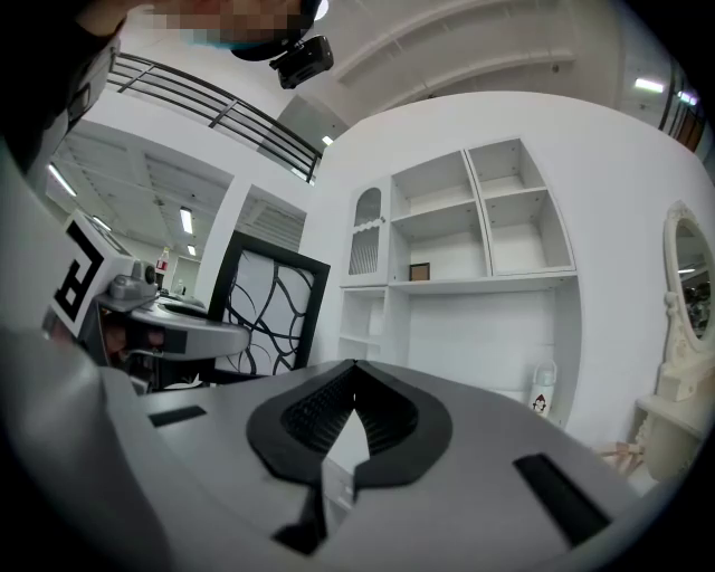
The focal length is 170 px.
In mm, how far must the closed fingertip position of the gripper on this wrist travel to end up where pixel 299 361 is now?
99

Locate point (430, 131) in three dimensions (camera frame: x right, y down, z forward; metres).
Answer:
(0.575, -1.203, 1.017)

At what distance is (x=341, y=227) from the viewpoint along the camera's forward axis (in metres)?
1.454

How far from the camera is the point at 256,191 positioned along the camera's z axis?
1.590 meters

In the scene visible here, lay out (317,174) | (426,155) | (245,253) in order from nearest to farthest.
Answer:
(245,253) < (426,155) < (317,174)

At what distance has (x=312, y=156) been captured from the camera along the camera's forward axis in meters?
2.260

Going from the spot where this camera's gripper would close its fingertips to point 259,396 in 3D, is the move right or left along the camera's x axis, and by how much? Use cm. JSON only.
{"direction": "left", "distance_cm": 3.1}

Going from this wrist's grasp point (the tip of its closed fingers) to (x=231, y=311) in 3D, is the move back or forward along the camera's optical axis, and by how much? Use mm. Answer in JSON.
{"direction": "forward", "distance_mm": 33}

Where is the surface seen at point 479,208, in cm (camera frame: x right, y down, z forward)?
(45.2, -27.4, 52.1)

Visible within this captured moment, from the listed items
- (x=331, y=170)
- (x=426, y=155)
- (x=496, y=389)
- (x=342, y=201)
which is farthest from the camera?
(x=331, y=170)

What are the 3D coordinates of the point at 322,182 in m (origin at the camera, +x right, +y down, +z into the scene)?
(-0.464, -1.268, 1.950)

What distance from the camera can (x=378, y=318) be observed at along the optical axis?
101.1cm

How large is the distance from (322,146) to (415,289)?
4.437 m

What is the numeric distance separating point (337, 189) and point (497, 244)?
156.1 centimetres

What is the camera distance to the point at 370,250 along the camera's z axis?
32.06 inches

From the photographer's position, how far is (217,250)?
125.4 cm

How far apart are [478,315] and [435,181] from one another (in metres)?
0.746

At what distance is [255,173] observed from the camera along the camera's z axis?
1.495m

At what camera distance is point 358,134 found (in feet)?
5.647

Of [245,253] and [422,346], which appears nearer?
[245,253]

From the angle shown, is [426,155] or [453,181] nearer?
[453,181]

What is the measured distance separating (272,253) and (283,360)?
4.61 inches

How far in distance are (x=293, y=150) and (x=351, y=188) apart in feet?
4.884

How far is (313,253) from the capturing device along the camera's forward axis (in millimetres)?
1680

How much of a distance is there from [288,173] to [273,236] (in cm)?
156.3

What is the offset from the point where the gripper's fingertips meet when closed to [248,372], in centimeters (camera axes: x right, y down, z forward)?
(-10.7, 4.1, 3.7)
